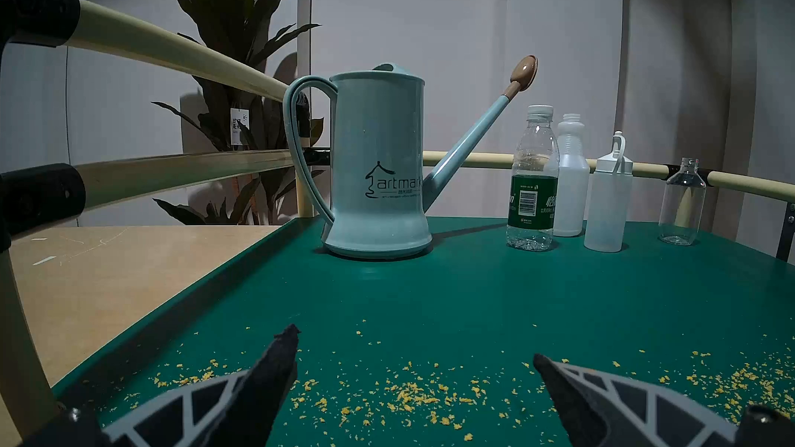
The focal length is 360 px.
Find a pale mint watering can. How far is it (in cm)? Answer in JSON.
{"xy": [382, 197], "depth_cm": 40.4}
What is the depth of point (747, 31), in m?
1.387
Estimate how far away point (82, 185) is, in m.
0.161
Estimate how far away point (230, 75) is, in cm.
33.6
